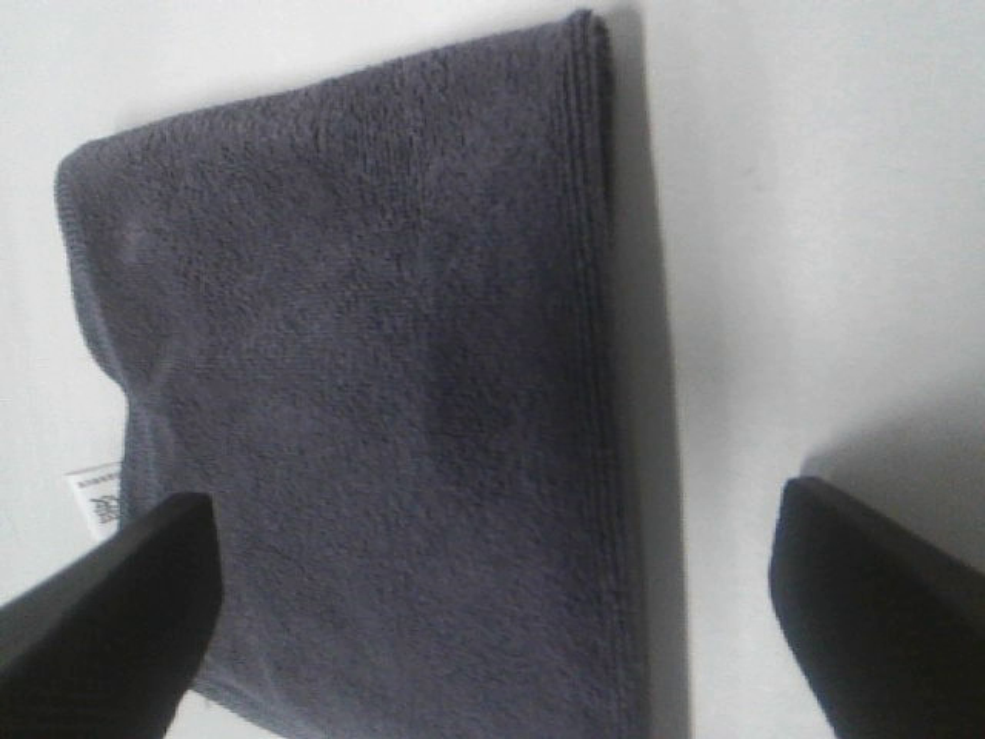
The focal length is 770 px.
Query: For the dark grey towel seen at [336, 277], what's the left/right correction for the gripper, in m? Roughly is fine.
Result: left by 0.03 metres
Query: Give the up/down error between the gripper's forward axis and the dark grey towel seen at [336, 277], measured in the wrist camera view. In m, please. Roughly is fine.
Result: up by 0.03 metres
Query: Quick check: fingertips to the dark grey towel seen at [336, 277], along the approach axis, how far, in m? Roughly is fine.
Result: 0.03 metres
